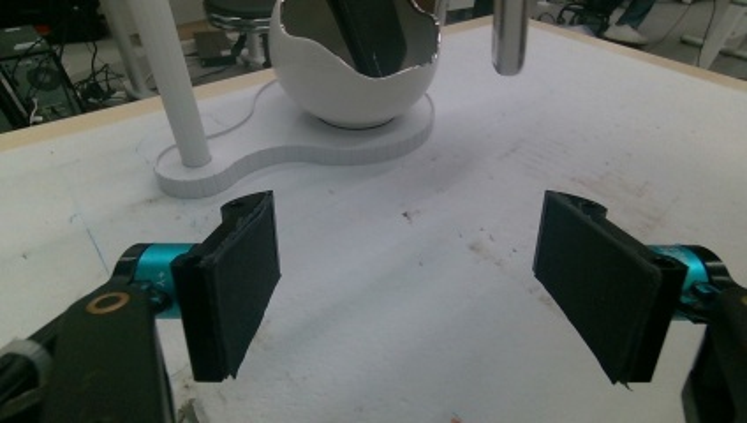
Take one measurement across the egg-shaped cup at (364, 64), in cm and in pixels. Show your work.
Actual size ≈ 12.4 cm
Endpoints: (272, 64), (436, 64)
Size in the image = 436 − 272 = 164 px
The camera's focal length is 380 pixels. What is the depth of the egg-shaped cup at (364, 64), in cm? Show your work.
Depth = focal length × actual size ÷ size in the image = 380 × 12.4 ÷ 164 = 28.7 cm
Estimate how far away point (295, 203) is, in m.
0.269
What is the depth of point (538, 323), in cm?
20.6
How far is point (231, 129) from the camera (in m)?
0.315
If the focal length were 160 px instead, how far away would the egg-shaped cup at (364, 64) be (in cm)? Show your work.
Depth = focal length × actual size ÷ size in the image = 160 × 12.4 ÷ 164 = 12.1 cm
